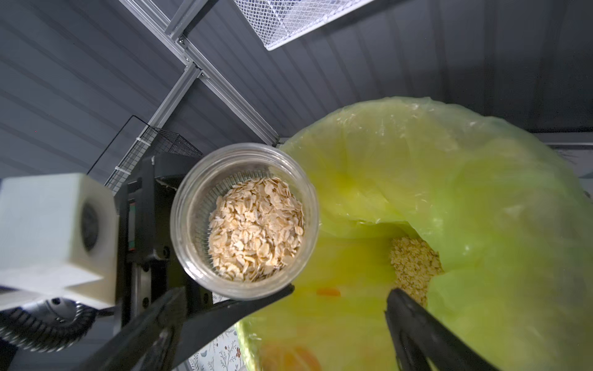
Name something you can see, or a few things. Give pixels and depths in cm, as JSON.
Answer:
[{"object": "squat wide jar", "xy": [246, 221], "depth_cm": 12.8}]

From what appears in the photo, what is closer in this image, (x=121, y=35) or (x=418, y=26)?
(x=418, y=26)

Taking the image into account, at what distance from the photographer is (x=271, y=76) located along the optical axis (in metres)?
0.56

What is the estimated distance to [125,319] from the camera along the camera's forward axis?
110mm

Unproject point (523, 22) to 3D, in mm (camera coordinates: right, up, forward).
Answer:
(290, 182, 255)

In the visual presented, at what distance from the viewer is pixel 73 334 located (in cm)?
11.1

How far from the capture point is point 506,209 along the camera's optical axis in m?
0.13

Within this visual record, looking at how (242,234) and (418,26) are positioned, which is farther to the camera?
(418,26)

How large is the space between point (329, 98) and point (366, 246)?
355 millimetres

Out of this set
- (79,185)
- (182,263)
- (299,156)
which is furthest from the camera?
(299,156)

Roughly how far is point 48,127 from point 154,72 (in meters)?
0.26

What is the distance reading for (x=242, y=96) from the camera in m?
0.72

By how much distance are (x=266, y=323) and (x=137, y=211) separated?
0.15 meters

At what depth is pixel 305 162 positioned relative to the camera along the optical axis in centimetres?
26.5

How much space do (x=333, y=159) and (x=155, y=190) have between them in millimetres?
185

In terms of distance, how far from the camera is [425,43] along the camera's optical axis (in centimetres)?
32.5

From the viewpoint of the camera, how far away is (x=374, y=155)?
234 millimetres

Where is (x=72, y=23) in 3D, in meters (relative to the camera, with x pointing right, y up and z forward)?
(-0.484, 0.332, 0.466)
